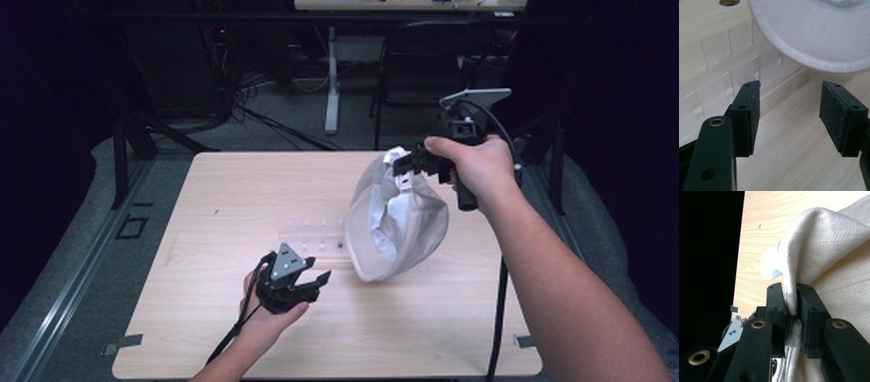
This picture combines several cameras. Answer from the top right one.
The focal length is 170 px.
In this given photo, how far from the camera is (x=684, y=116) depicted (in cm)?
17.4

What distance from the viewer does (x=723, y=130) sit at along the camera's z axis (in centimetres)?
6.9

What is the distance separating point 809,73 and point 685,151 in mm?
229

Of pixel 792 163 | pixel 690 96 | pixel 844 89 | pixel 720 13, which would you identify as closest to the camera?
pixel 844 89

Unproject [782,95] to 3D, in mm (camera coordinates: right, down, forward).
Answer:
(12, 1, 245)

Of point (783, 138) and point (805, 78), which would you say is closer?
point (783, 138)

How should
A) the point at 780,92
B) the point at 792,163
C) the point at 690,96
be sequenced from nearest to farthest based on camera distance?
1. the point at 690,96
2. the point at 792,163
3. the point at 780,92

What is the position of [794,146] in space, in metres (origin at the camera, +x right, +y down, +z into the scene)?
(0.024, 0.059, 0.201)

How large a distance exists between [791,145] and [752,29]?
0.184m

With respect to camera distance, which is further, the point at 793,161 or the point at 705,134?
the point at 793,161

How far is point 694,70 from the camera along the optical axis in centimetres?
22.7

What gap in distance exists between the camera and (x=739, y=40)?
26.2 cm

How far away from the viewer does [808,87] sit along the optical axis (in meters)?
0.255

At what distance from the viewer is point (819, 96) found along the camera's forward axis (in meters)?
0.245

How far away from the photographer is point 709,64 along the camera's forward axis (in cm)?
24.1

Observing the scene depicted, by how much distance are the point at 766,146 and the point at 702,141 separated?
0.145 meters

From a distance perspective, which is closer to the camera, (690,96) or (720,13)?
(690,96)

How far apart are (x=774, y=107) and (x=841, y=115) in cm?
15.6

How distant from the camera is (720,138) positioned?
6.5 centimetres

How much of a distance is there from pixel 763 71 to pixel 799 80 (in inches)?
2.51

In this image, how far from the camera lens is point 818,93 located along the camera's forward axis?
0.248 meters

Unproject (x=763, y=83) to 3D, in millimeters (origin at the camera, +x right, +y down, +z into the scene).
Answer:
(-15, -17, 240)

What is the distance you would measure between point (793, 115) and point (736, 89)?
0.260ft
